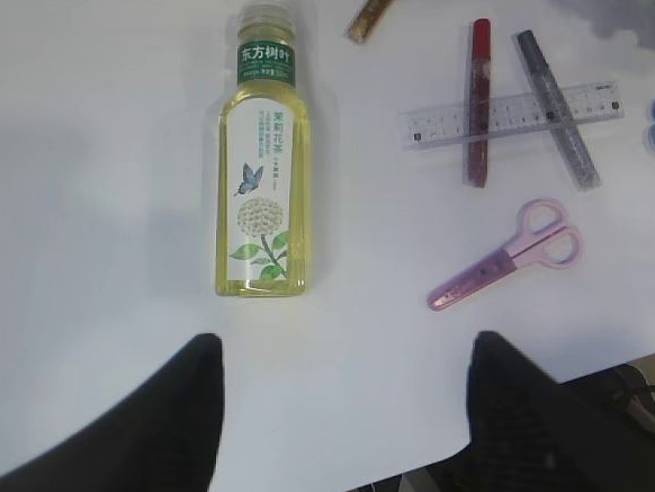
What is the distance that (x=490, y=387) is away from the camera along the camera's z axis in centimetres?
10.5

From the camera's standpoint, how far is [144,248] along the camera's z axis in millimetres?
407

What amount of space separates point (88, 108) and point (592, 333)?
40.8 centimetres

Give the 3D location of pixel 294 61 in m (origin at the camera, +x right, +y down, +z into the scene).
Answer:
(-0.024, -0.132, 0.391)

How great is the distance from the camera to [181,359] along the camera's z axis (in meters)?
0.104

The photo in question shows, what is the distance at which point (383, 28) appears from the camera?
0.428m

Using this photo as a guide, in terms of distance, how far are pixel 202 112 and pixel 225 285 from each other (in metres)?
0.148

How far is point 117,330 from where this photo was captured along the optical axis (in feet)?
1.313

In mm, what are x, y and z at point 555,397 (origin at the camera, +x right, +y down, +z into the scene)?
(37, 24, 90)

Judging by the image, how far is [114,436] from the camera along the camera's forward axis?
0.264ft

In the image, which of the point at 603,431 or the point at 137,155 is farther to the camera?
the point at 137,155

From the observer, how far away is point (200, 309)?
0.403 metres

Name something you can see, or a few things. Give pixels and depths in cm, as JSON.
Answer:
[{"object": "bottle", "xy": [265, 176], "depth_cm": 35.2}]

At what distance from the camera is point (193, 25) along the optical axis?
0.427 metres

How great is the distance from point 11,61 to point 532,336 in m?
0.440

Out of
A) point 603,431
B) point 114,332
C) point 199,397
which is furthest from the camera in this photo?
point 114,332

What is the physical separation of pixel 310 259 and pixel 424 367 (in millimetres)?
113

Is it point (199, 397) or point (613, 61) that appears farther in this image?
point (613, 61)
